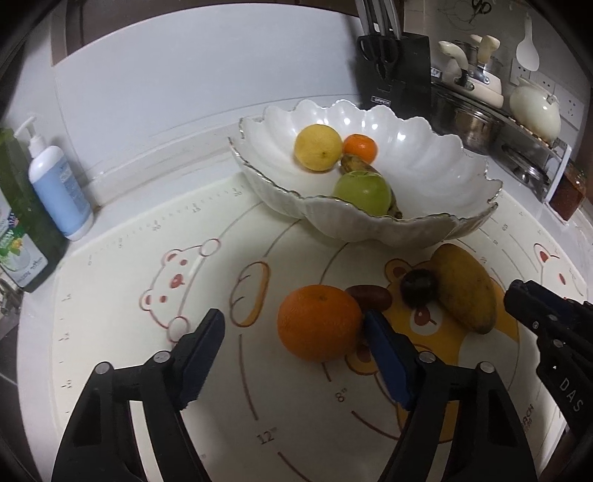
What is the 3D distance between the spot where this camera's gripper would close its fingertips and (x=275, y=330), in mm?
25

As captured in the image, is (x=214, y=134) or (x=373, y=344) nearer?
(x=373, y=344)

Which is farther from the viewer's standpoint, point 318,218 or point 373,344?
point 318,218

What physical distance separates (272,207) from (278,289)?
0.063 metres

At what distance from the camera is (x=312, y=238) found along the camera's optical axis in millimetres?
197

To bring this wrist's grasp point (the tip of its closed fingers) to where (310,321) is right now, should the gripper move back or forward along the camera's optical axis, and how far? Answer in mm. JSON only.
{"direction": "back", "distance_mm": 24}

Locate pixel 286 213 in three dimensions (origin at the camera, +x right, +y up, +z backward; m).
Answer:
(-0.006, 0.030, -0.176)

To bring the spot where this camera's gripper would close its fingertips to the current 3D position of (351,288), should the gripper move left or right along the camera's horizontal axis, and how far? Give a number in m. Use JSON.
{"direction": "right", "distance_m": 0.039}

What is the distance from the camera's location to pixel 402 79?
27.6 cm

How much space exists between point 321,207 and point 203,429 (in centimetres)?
15.1

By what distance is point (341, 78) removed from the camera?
34.5 centimetres

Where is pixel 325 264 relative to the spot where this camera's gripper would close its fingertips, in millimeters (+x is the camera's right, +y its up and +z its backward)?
(25, 25, -49)

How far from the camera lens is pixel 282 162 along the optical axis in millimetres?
257

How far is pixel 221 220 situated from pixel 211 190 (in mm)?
63

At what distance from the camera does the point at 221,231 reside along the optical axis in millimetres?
206

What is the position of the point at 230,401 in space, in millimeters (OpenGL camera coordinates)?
(-38, -90, -112)

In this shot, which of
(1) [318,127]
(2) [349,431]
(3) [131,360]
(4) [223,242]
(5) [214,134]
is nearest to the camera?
(2) [349,431]

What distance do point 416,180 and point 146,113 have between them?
378 mm

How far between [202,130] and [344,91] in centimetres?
29.1

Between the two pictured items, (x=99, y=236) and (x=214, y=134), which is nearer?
(x=99, y=236)

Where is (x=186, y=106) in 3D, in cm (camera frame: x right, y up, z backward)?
(-15.5, 21.1, -25.4)

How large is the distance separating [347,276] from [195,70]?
0.331m

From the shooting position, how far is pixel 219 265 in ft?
0.590

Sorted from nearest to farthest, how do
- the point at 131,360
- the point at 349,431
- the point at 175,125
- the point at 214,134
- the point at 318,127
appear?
the point at 349,431 → the point at 131,360 → the point at 318,127 → the point at 175,125 → the point at 214,134

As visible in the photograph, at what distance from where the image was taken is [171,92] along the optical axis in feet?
0.742

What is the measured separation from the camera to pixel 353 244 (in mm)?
192

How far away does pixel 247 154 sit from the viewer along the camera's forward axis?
0.654ft
